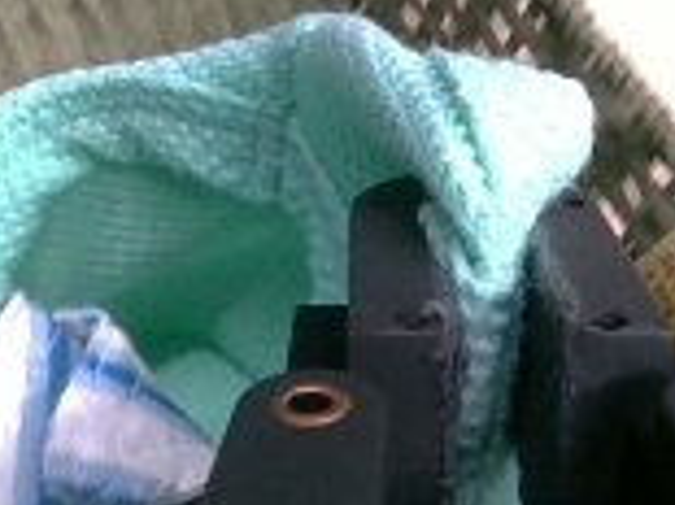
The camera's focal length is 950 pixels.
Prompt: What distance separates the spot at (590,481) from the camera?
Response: about 78 mm

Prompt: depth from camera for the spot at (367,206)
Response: about 99 mm

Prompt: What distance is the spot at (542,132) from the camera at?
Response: about 100 mm

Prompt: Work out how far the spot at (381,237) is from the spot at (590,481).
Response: about 30 mm

